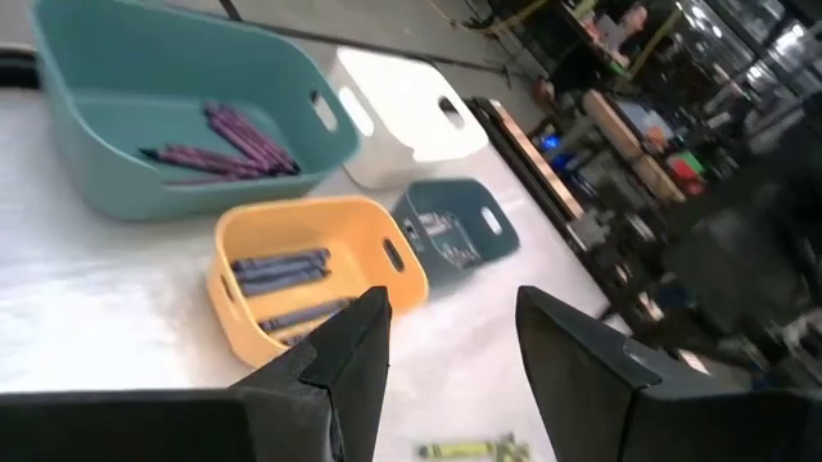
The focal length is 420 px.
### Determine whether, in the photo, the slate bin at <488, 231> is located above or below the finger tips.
above

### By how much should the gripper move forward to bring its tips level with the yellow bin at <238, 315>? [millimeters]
125mm

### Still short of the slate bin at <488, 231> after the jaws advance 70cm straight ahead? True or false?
false

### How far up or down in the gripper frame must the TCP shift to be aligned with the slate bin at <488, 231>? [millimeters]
down: 117mm

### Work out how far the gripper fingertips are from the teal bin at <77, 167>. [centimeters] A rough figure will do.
26cm

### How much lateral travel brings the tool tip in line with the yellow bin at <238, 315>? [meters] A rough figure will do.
left: 0.12m

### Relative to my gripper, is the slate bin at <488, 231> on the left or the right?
right

